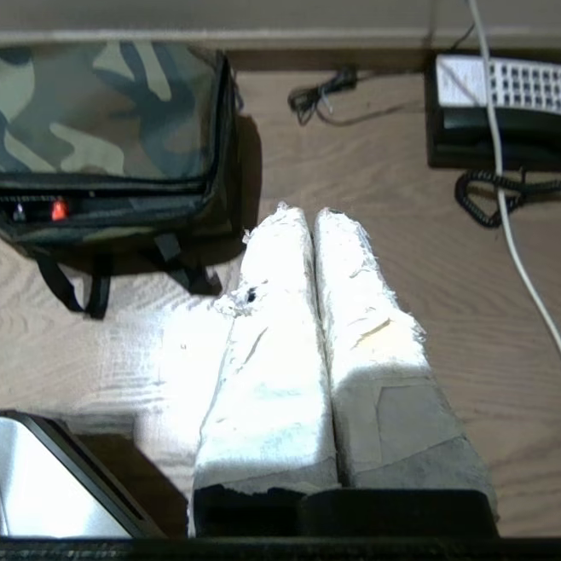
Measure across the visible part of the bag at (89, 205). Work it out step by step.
Real size ~ 34.3 cm
Opposite edges: (83, 44), (94, 317)
Size in the image = sqrt((94 - 83)**2 + (317 - 44)**2) = 273 px
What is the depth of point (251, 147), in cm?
80.9
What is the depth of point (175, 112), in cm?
62.1
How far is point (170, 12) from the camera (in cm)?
73.9
